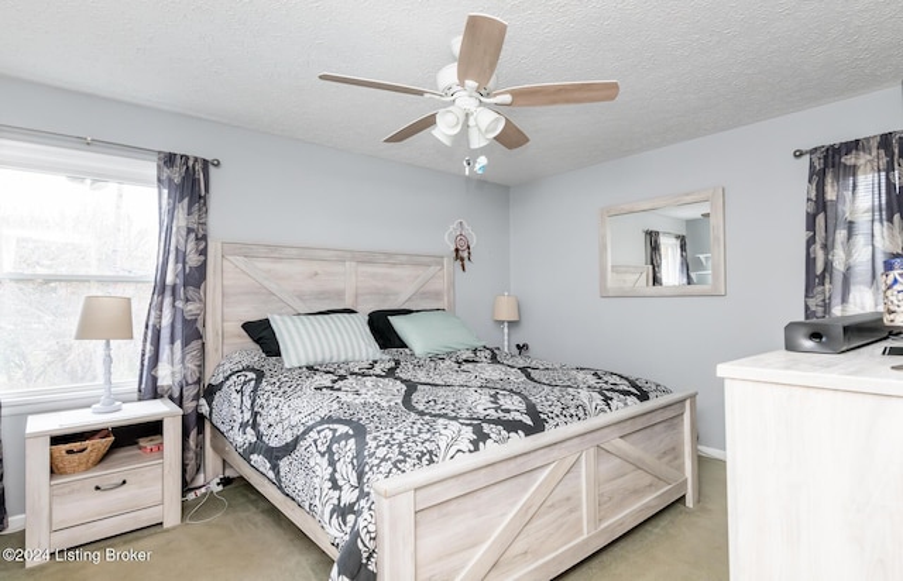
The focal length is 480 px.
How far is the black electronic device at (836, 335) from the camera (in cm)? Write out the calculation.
Endpoints: (784, 341), (890, 329)
Actual size ≈ 18.9 cm
Apparent size = √((890 − 784)² + (341 − 329)²) = 107 px
Distance from the camera = focal length × actual size ÷ apparent size = 480 × 18.9 ÷ 107 = 84.8 cm
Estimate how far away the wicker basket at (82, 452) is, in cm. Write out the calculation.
Endpoints: (50, 461), (114, 441)
Actual size ≈ 32.5 cm
Apparent size = √((114 − 50)² + (461 − 441)²) = 67 px
Distance from the camera = focal length × actual size ÷ apparent size = 480 × 32.5 ÷ 67 = 232.8 cm
